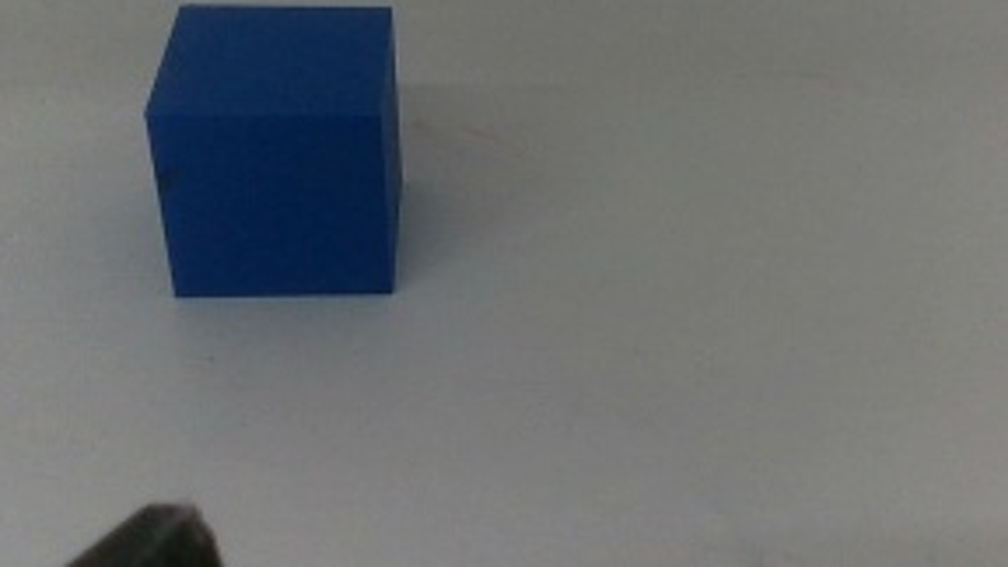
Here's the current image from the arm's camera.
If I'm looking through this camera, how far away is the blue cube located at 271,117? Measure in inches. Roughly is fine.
Close to 14 inches.
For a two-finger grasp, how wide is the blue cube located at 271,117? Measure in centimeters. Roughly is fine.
Maybe 5 centimeters.
